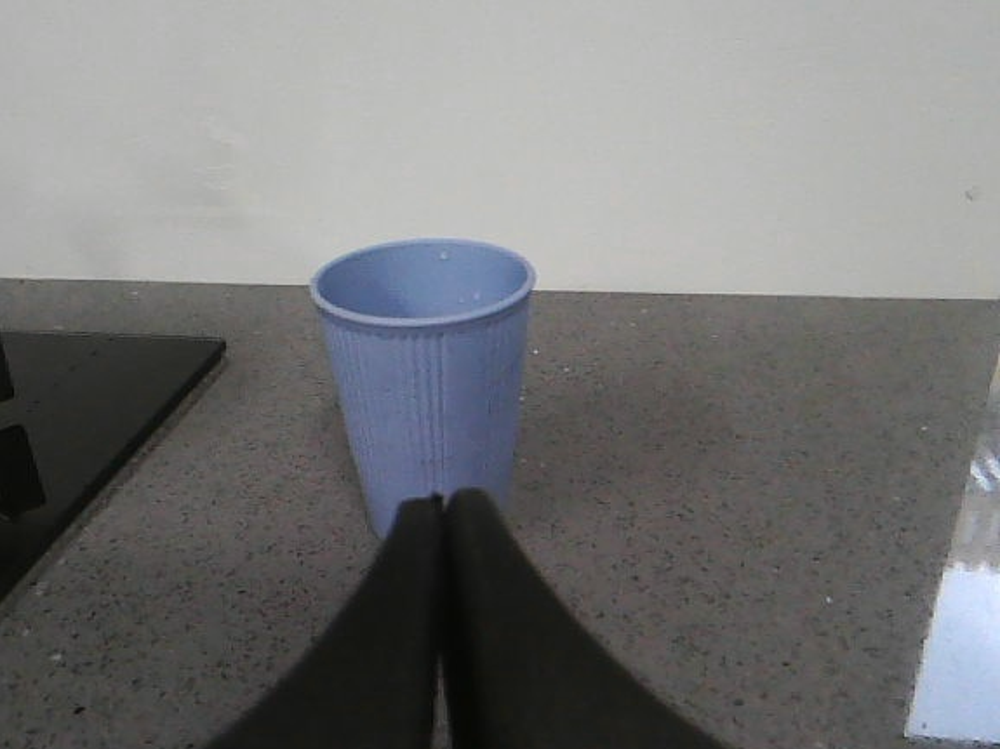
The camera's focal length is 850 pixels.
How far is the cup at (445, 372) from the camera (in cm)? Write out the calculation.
Physical size ≈ 6.8 cm
Edge pixels: (340, 399), (523, 353)
Size in the image = sqrt((523 - 340)^2 + (399 - 353)^2) = 189 px
Distance = focal length * physical size / size in the image = 850 * 6.8 / 189 = 30.6 cm
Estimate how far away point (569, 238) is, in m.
0.55
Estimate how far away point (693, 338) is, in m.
0.49
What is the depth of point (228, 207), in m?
0.58
